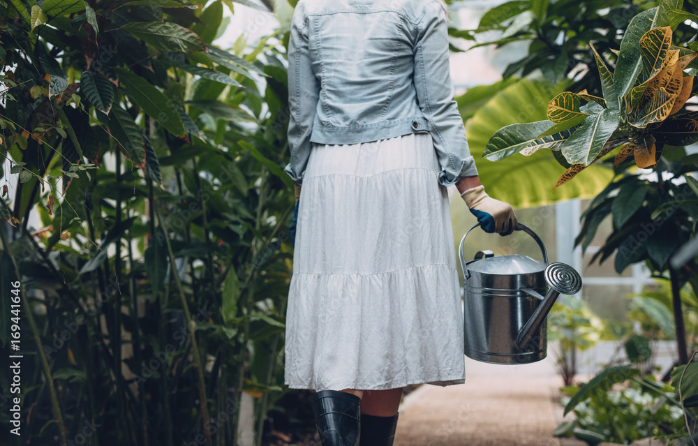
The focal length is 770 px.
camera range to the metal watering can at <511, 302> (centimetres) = 186.1
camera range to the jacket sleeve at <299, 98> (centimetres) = 209.4
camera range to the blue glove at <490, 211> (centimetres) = 189.9
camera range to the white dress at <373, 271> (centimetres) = 187.4
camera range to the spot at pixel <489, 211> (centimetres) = 190.0
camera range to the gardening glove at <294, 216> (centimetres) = 214.3
